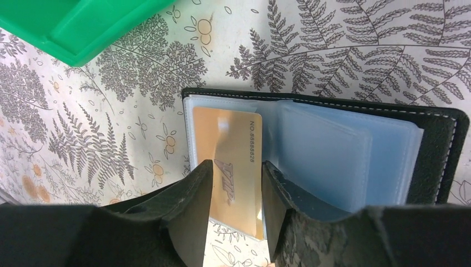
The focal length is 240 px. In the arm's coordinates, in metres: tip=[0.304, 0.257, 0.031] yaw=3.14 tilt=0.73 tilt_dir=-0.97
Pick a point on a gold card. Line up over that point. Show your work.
Gold card: pixel (228, 129)
Where the gripper would land: (236, 165)
Error right in the image ≈ -0.005 m
Error up in the image ≈ 0.023 m
Image right, in the arm's axes = (cos(yaw), sin(yaw)) = (cos(3.14), sin(3.14)) = (-1.000, 0.002)
Image up, in the arm's axes = (-sin(yaw), cos(yaw)) = (-0.002, -1.000)
Move = error right × image right + error up × image up = -0.005 × (-1.000, 0.002) + 0.023 × (-0.002, -1.000) = (0.005, -0.023) m
New position = tip + move = (0.304, 0.257) + (0.005, -0.023) = (0.309, 0.234) m
Length of the move = √(0.005² + (-0.023)²) = 0.024 m
Lined up before the move (within 0.02 m)? 0.024 ≥ 0.02, so no
